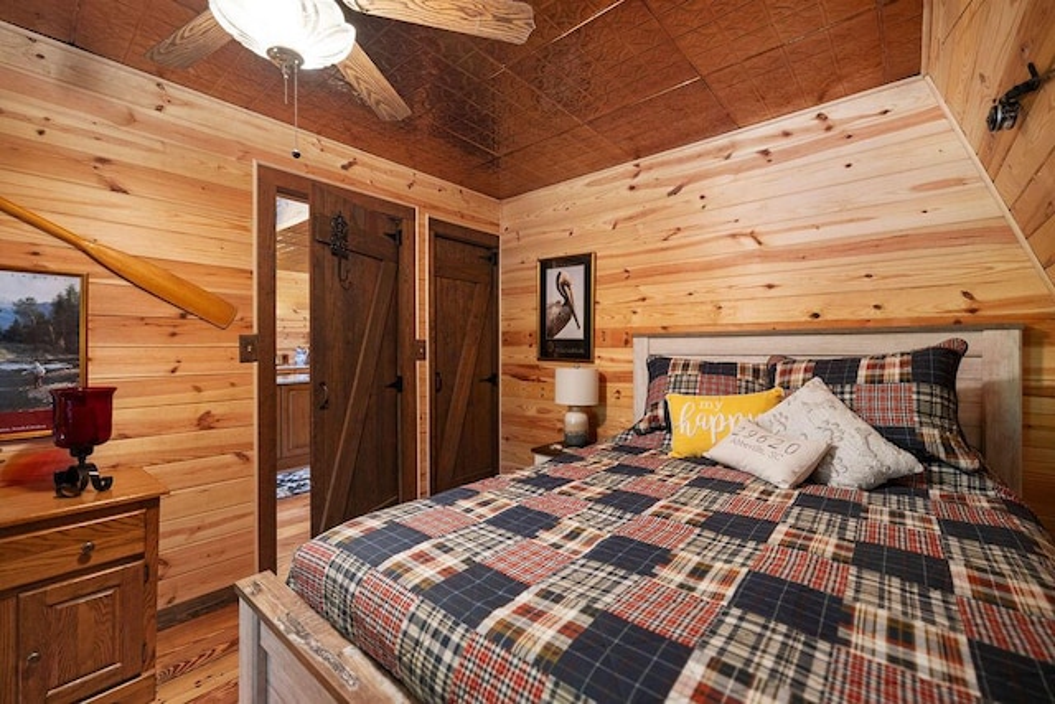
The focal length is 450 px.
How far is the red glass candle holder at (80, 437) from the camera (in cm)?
156.5
